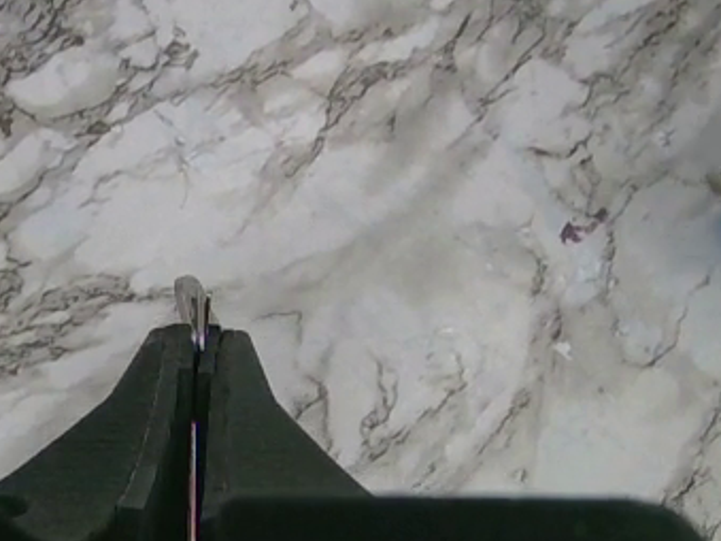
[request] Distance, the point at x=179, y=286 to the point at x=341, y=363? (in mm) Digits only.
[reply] 66
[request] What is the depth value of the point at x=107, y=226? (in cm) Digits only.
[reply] 28.4
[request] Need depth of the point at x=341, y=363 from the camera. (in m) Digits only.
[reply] 0.309
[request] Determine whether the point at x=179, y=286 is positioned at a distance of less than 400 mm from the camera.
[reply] Yes
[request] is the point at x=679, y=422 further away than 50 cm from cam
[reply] No
